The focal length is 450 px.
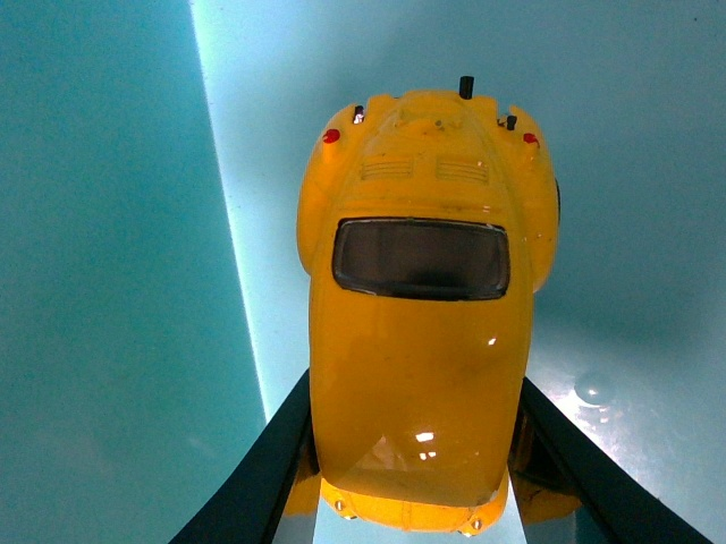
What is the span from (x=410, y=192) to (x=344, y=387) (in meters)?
0.032

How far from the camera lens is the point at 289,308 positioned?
6.06 inches

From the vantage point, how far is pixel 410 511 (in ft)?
0.266

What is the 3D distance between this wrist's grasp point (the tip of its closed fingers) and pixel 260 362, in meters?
0.076

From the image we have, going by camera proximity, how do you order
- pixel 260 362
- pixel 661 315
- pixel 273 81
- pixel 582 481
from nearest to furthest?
pixel 582 481, pixel 661 315, pixel 273 81, pixel 260 362

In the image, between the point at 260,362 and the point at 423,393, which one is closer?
the point at 423,393

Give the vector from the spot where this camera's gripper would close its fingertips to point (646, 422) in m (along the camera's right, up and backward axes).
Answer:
(0.070, -0.019, -0.023)

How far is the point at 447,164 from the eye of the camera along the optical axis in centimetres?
7.1

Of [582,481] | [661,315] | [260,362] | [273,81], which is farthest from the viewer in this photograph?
[260,362]

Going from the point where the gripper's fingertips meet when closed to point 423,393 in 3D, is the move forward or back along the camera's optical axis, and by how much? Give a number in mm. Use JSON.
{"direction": "back", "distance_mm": 32}

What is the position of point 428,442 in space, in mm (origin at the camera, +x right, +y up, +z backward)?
(10, -26, -72)

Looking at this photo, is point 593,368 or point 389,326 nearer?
point 389,326

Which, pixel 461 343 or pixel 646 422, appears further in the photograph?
pixel 646 422

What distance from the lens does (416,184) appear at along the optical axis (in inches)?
2.75

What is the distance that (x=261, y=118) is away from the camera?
5.68 inches

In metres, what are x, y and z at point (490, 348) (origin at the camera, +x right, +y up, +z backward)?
(0.019, -0.011, -0.069)

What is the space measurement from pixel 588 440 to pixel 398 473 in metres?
0.031

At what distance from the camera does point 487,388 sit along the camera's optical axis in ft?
0.231

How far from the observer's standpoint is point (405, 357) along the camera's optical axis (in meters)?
0.069

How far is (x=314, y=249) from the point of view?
0.269ft

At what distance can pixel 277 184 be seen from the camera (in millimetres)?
147

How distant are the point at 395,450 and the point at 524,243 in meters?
0.040

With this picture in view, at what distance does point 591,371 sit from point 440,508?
7.0 centimetres

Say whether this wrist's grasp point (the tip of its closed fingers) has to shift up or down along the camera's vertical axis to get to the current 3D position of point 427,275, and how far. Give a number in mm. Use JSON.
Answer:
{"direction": "up", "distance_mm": 22}

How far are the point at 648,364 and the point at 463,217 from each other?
8.8cm

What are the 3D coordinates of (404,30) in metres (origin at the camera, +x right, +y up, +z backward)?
(0.012, 0.069, -0.126)

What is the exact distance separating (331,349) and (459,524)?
1.67 inches
